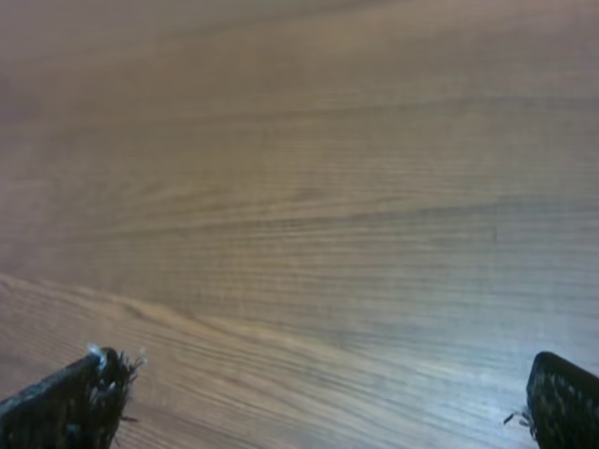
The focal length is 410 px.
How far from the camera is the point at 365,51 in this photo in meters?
0.409

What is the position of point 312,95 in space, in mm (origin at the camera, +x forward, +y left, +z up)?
(408, -14, 131)

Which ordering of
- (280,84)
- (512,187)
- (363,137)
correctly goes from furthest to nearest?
(280,84), (363,137), (512,187)

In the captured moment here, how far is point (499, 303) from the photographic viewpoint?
243 millimetres

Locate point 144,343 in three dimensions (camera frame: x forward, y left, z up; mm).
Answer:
(344, 127, -98)

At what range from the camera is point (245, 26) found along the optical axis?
1.716ft

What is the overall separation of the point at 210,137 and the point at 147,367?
9.26 inches

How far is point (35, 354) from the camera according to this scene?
38.9 centimetres

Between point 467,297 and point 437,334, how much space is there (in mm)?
31

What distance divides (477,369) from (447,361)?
0.018m

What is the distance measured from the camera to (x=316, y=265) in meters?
0.312

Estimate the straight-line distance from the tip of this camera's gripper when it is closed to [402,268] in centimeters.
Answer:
19.7

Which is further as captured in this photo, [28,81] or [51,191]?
[28,81]

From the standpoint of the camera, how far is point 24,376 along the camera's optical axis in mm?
382

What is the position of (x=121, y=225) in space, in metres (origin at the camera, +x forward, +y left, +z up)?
(0.430, 0.181, 0.000)

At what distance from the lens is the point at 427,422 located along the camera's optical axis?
230mm

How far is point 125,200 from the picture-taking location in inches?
17.63

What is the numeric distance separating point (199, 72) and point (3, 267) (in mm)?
316

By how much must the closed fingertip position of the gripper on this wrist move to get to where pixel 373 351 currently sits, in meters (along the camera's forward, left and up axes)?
(0.168, -0.041, -0.049)

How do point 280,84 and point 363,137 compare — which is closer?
point 363,137

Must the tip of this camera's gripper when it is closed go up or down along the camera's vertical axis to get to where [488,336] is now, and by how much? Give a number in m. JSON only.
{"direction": "down", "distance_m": 0.034}

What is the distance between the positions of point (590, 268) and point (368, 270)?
140 millimetres

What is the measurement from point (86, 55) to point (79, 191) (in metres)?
0.311

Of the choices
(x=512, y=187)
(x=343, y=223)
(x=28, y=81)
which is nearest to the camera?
(x=512, y=187)

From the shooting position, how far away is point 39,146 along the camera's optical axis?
585mm

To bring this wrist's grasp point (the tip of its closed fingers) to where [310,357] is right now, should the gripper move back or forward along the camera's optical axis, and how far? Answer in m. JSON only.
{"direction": "forward", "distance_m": 0.184}

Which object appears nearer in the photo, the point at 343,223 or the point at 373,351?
the point at 373,351
